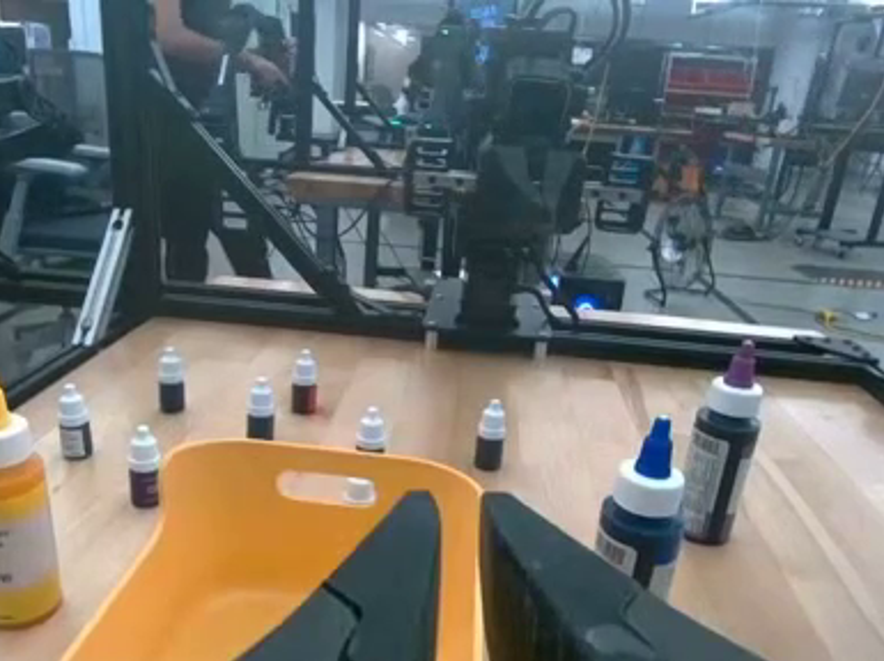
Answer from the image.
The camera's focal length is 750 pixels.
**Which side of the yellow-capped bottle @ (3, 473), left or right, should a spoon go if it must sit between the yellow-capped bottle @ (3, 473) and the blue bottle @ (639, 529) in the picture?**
right

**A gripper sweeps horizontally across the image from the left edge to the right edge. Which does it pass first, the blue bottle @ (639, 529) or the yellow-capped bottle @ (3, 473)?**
the yellow-capped bottle

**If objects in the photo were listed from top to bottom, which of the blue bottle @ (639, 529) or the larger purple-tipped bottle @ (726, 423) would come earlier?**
the larger purple-tipped bottle

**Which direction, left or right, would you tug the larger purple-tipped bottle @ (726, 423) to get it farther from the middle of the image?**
right

